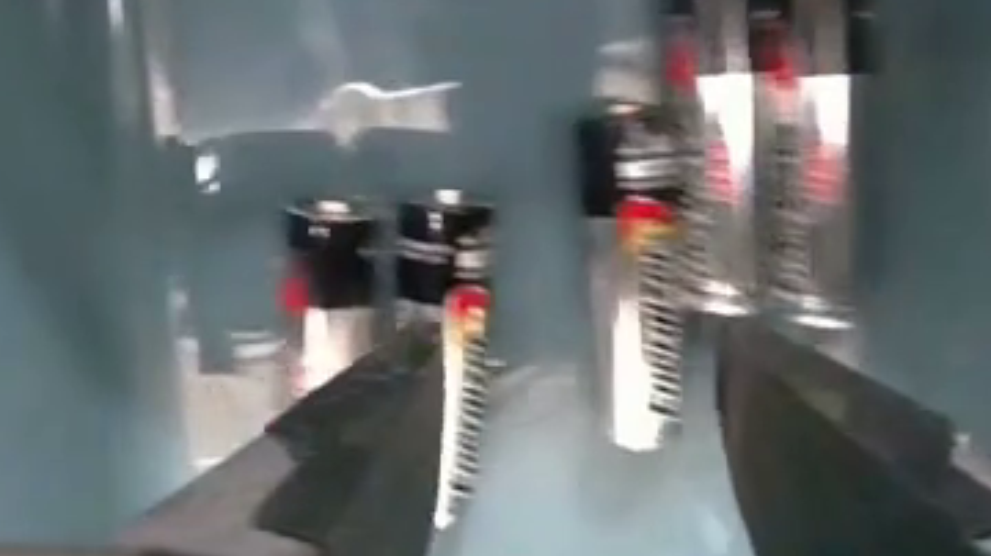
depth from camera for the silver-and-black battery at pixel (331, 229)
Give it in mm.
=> That's 136mm.
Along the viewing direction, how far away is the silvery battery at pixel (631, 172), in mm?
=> It's 131mm away.
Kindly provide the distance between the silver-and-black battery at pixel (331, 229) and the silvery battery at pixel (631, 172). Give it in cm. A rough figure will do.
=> Roughly 5cm.
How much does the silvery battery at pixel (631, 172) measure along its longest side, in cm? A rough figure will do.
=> It's about 5cm long.
